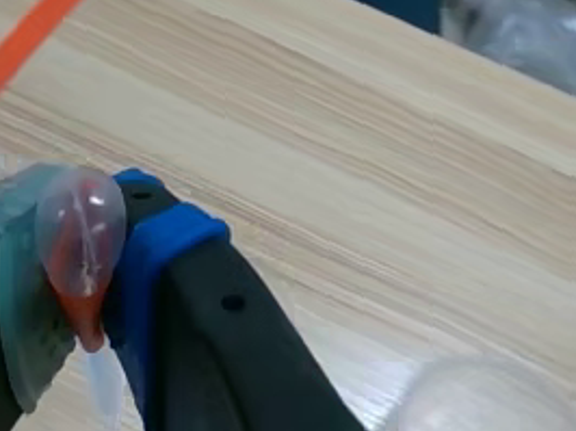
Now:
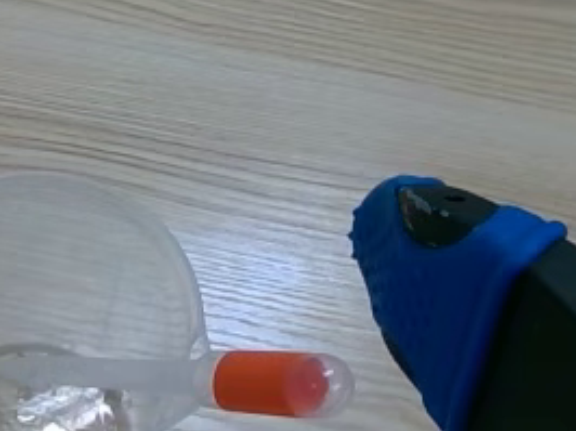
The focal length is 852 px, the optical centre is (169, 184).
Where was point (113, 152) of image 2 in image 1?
[465, 333]
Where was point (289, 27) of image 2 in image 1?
out of view
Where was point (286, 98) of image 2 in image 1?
out of view
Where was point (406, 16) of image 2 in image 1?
out of view
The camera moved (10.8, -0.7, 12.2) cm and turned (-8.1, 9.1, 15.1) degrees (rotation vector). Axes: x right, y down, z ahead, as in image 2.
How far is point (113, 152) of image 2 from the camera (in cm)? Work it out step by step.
Same point in image 1: (465, 333)
Lens distortion: small
With the camera's turn undone = (465, 333) rotated by (8.1, -9.1, -15.1) degrees = (331, 148)
Shift in x = 331 - 113 = 218 px
Pixels from centre = 331 - 169 = 162 px
Depth = (focal length * move right - pixels from centre * move ahead) / shift = (852 * 10.8 - 162 * 12.2) / 218 = (9201.6 - 1976.4) / 218 = 7225.2 / 218 = 33.1 cm
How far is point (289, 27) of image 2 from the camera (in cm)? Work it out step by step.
Same point in image 1: out of view, so can't triangulate
Estimated depth ≈ 37.8 cm
